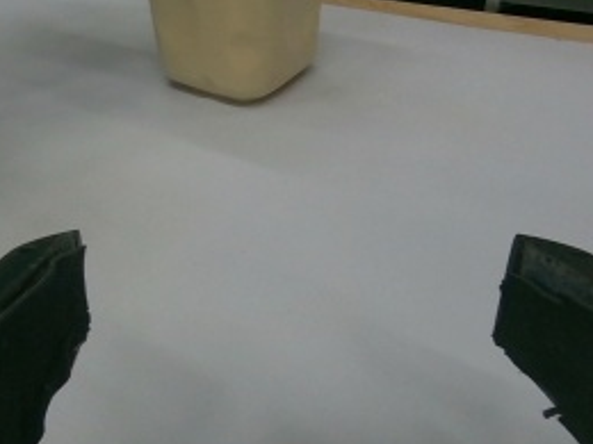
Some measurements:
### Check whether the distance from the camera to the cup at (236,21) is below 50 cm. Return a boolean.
True

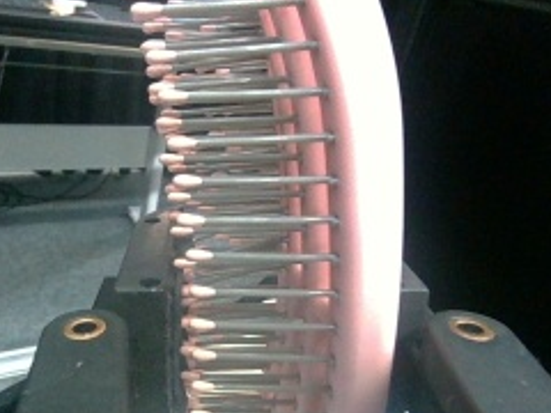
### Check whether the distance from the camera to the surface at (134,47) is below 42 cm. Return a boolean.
False

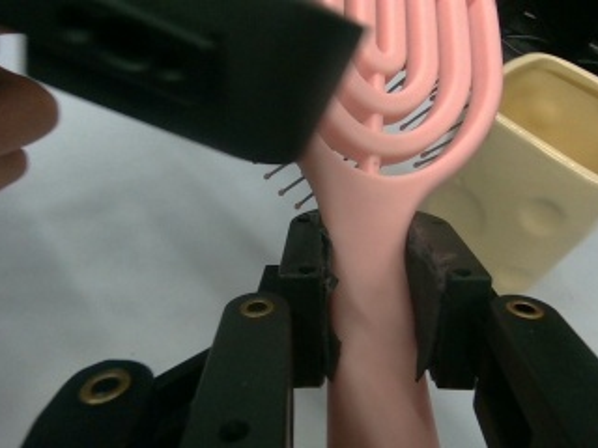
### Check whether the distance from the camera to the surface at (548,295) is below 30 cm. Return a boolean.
True

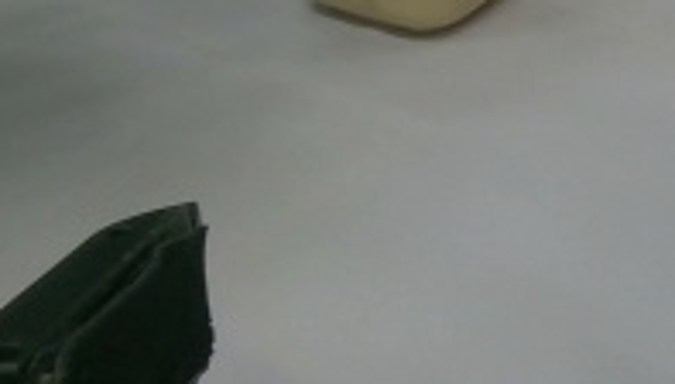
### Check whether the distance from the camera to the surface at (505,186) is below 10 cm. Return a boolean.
False

